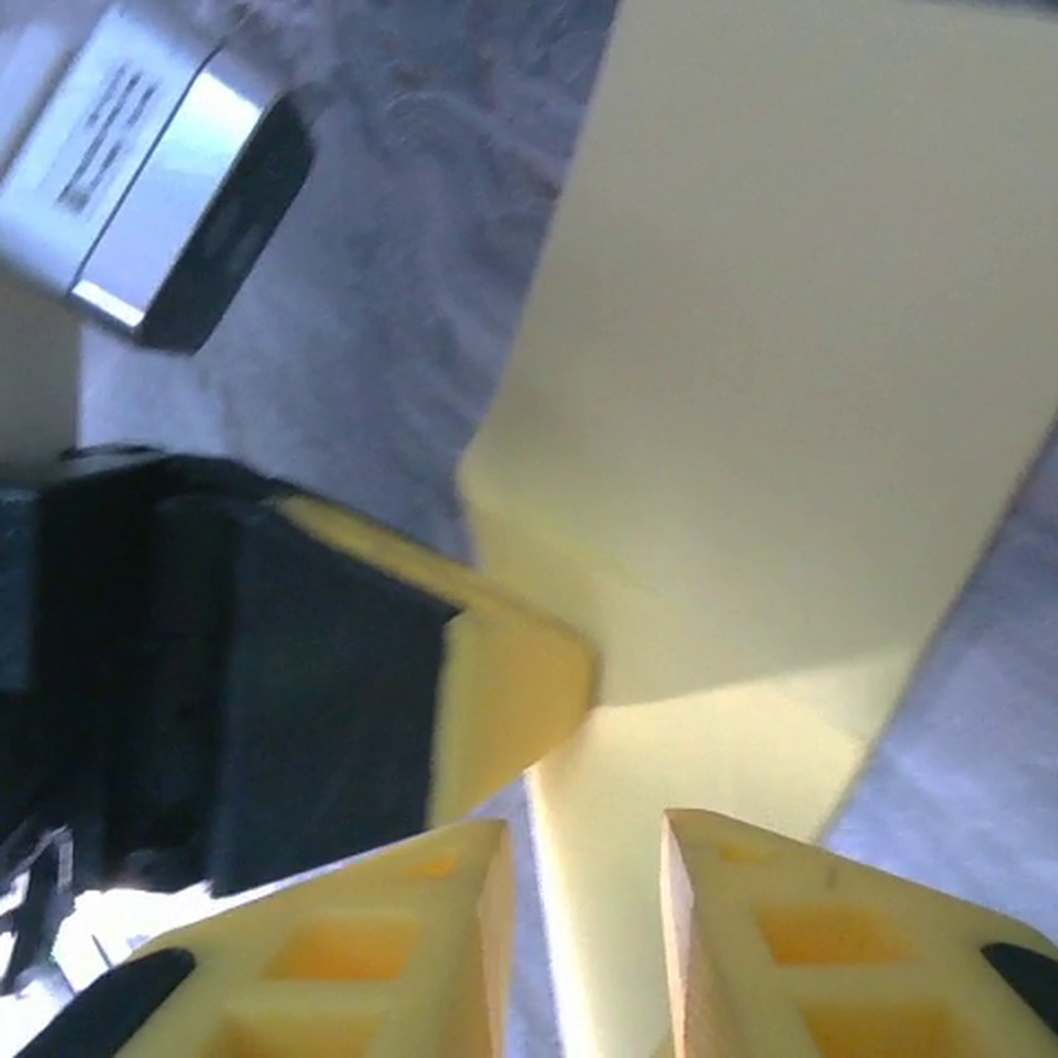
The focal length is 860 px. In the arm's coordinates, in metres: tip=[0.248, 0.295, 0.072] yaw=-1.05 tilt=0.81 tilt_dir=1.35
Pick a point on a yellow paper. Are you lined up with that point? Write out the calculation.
Yellow paper: at (851, 236)
Where the gripper would land if lowered straight down: (803, 767)
Offset right in the image ≈ 0.014 m
Offset up in the image ≈ 0.082 m
Image right, in the arm's axes = (cos(yaw), sin(yaw)) = (cos(-1.05), sin(-1.05)) = (0.498, -0.867)
Image up, in the arm's axes = (-sin(yaw), cos(yaw)) = (0.867, 0.498)
Move = offset right × image right + offset up × image up = 0.014 × (0.498, -0.867) + 0.082 × (0.867, 0.498) = (0.078, 0.029) m
New position = tip + move = (0.248, 0.295) + (0.078, 0.029) = (0.326, 0.324) m
Distance to move = √(0.078² + 0.029²) = 0.083 m
Lined up (within 0.02 m)? 0.083 ≥ 0.02, so no
